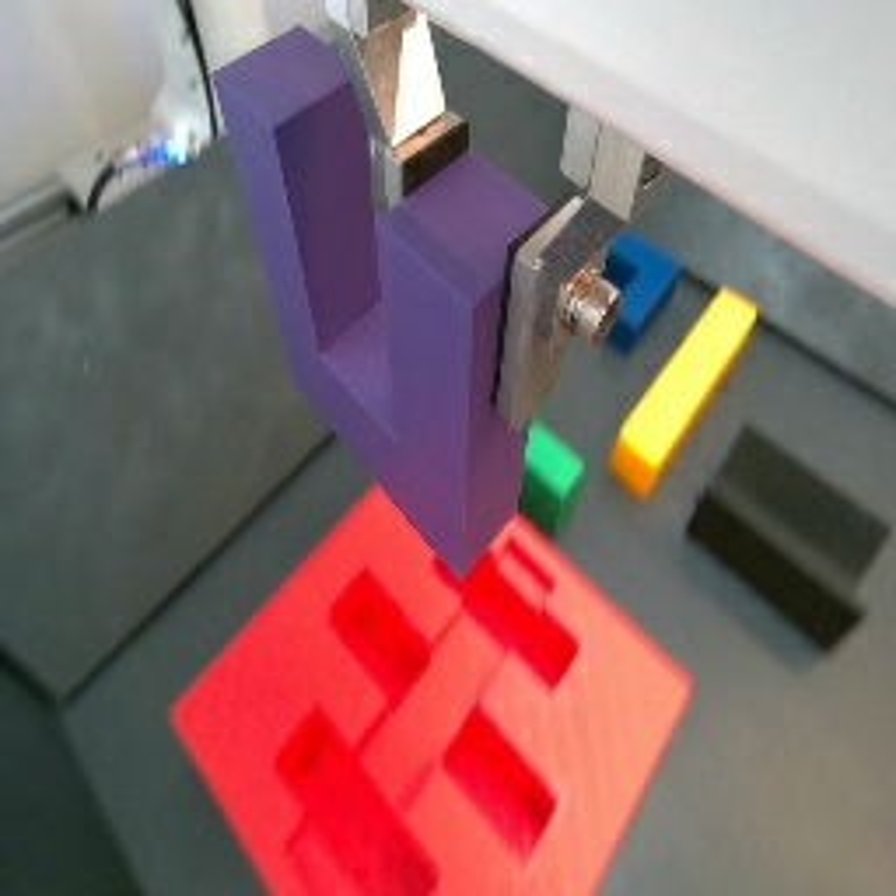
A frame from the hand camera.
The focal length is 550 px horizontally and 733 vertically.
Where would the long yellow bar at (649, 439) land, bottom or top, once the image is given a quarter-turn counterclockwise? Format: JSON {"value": "top"}
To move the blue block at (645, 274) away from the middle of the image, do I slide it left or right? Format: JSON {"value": "right"}
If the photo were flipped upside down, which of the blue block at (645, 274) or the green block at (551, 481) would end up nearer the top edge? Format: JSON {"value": "the green block"}
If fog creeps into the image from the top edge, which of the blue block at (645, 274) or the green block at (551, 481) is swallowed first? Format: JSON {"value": "the blue block"}
